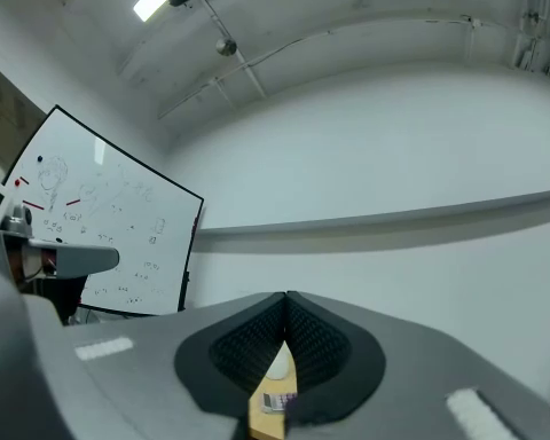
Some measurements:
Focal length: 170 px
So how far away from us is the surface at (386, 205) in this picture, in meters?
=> 0.744
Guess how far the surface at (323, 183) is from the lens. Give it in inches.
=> 37.4
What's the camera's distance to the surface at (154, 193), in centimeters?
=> 97.8
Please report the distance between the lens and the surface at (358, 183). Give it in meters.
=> 0.854
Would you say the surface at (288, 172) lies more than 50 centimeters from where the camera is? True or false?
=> True
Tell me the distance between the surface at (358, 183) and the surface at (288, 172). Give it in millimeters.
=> 452
